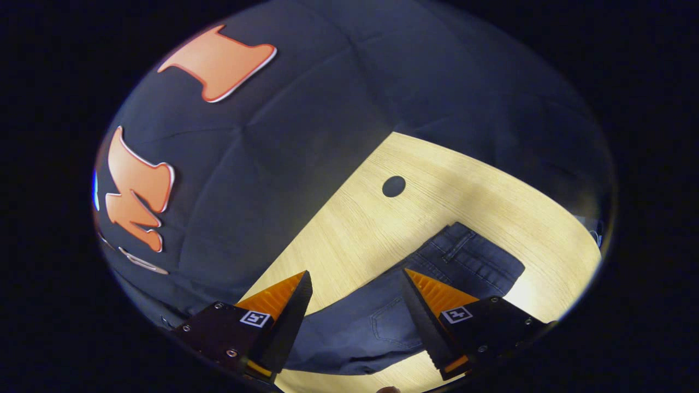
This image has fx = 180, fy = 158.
1. Please tell me the depth of the surface at (375, 331) as seen from the camera. No need to be exact.
approx. 21 cm
2. nearer the camera? the surface at (375, 295) or the surface at (324, 231)
the surface at (375, 295)
3. how far away is the surface at (455, 234) from the surface at (457, 96)
No need to be exact.
approx. 45 cm
4. what depth is the surface at (455, 234) at
No need to be exact.
approx. 22 cm
5. Could you check if the surface at (428, 304) is closer to the camera than 3.3 cm? Yes or no?
no
6. Of the two, the surface at (498, 165) and the surface at (457, 96), which is closest to the camera?
the surface at (457, 96)
7. Estimate the distance that separates the surface at (498, 165) and the surface at (428, 304). No need to be exact.
approx. 68 cm
8. Could you work out the distance between the surface at (324, 231) and the surface at (375, 295)? No need to be exact.
approx. 22 cm
